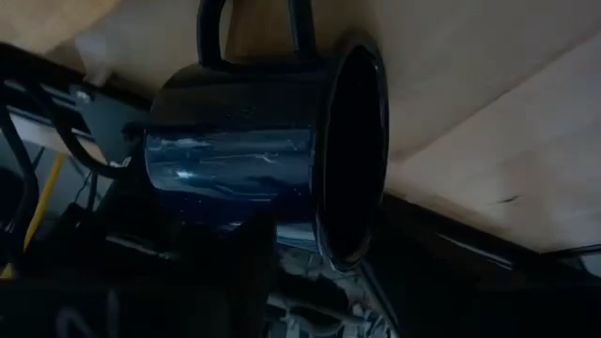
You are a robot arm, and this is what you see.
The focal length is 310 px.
- Depth estimate for pixel (485, 136), please.
- 18.2 centimeters
- Need depth of pixel (537, 112) from the camera.
- 15.8 centimeters
- Guess how far pixel (582, 49) is from the lens.
- 12.7 centimeters
